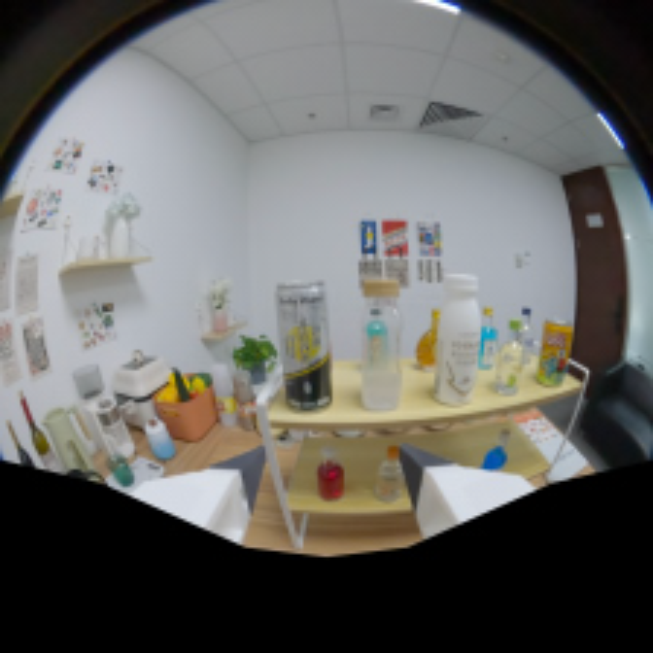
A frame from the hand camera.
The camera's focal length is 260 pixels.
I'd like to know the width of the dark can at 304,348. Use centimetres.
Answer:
Roughly 4.9 centimetres.
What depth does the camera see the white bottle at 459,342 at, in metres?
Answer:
Maybe 0.247 metres.
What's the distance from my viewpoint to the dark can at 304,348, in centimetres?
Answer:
Roughly 25.9 centimetres.
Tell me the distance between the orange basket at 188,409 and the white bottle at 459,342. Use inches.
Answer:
They're about 28.1 inches apart.
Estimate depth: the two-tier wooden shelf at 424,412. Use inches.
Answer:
Maybe 10.2 inches.
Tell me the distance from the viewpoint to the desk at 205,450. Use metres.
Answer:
0.647 metres, roughly.
